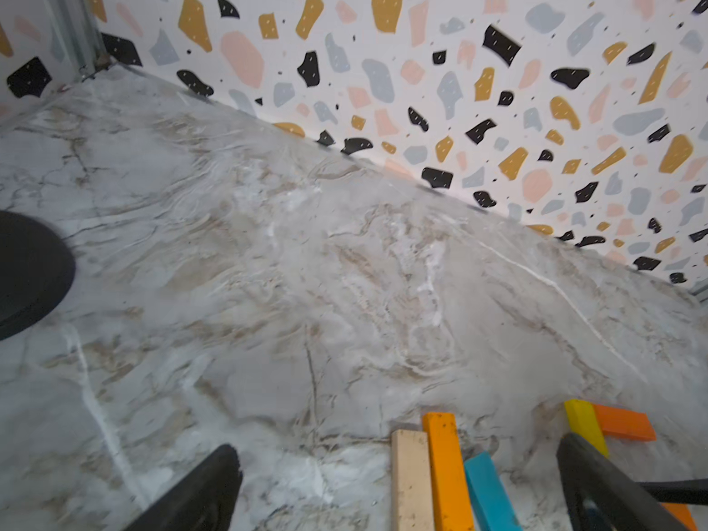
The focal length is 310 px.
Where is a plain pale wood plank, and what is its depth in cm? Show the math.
Pixel: (412, 478)
Edges: (393, 488), (431, 487)
Apparent size = sqrt((431 - 393)**2 + (488 - 487)**2) = 38 px
Real size ~ 3.1 cm
Depth = focal length * real size / apparent size = 310 * 3.1 / 38 = 25.3 cm
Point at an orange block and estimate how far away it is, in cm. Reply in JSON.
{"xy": [454, 524], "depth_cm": 24.1}
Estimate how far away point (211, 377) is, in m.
0.250
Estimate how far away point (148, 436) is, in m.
0.216
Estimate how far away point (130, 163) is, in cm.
33.7
